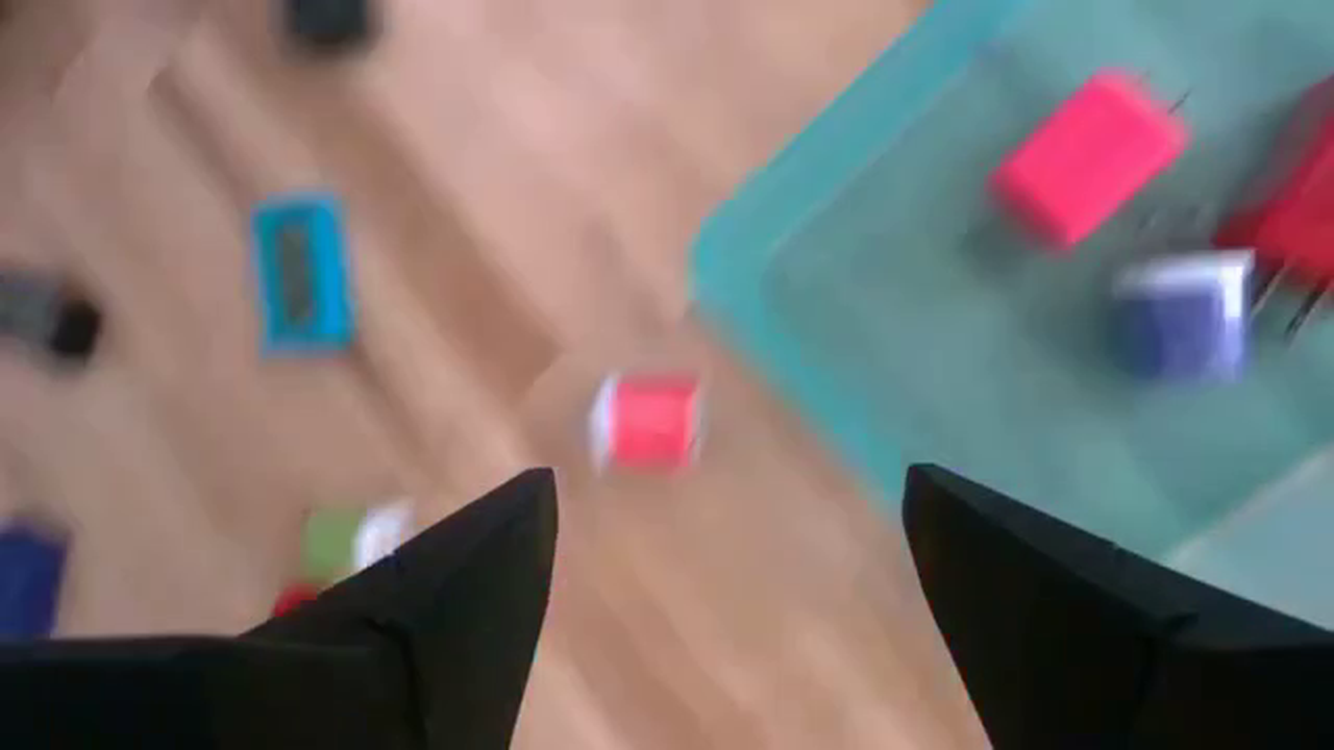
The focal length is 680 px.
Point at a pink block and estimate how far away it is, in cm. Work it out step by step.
Position in the image: (1084, 151)
Endpoints: (1049, 116), (1124, 198)
Size in the image = sqrt((1124 - 1049)^2 + (198 - 116)^2) = 111 px
Physical size ≈ 3.1 cm
Depth = focal length * physical size / size in the image = 680 * 3.1 / 111 = 19.0 cm
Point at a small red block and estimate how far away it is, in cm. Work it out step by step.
Position in the image: (647, 417)
Endpoints: (588, 421), (699, 421)
Size in the image = 699 - 588 = 111 px
Physical size ≈ 3.9 cm
Depth = focal length * physical size / size in the image = 680 * 3.9 / 111 = 23.9 cm
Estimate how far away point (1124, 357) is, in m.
0.22
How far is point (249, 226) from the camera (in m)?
0.31
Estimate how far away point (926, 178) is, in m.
0.23
